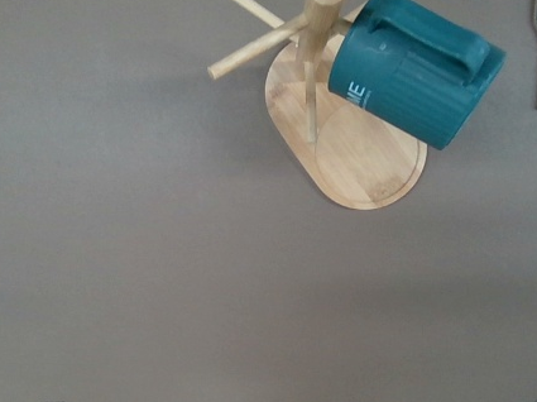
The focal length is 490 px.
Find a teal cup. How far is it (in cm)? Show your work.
Location: (417, 70)
Opposite edges: (349, 32), (477, 103)
Span in pixels = √((477 − 349)² + (103 − 32)²) = 146 px
Actual span ≈ 9.4 cm
Depth = focal length × actual span / span in pixels = 490 × 9.4 / 146 = 31.5 cm
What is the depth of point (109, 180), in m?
0.606
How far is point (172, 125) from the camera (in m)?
0.589
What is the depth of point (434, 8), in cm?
54.6
